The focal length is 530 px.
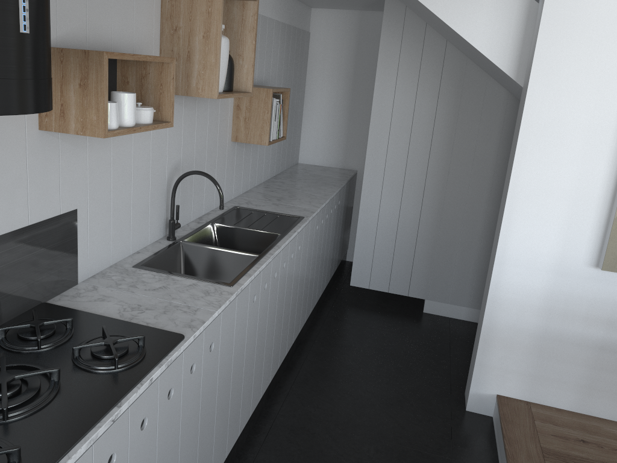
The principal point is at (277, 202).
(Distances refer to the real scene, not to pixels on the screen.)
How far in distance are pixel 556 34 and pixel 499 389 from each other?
182 centimetres

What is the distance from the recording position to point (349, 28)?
4.69 meters

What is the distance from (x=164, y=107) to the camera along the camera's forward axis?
2041 millimetres

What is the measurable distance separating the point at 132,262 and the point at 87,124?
81 centimetres

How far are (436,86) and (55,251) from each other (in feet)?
9.39

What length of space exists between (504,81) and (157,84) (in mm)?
2134

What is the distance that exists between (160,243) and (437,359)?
2015 millimetres

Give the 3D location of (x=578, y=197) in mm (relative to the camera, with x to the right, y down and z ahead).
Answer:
(1443, -26, 2552)

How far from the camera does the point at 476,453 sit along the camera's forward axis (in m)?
2.61

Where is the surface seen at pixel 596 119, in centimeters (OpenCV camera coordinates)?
(147, -39, 246)

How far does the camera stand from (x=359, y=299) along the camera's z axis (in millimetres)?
4291

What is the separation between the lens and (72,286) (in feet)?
6.57

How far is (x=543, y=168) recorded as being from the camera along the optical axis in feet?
8.43

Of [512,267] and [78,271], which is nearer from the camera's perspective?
[78,271]

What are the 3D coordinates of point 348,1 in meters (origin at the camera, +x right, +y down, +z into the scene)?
(0.54, -1.56, 4.13)

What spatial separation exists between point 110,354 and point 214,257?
3.45 feet

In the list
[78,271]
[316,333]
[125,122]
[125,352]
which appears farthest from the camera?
[316,333]

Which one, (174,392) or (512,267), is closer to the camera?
(174,392)

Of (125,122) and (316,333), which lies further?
(316,333)

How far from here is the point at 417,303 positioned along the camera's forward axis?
4301 millimetres

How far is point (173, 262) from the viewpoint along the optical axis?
2513 millimetres

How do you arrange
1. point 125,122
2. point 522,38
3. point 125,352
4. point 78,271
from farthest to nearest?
point 522,38
point 78,271
point 125,122
point 125,352

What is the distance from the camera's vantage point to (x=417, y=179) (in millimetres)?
3940
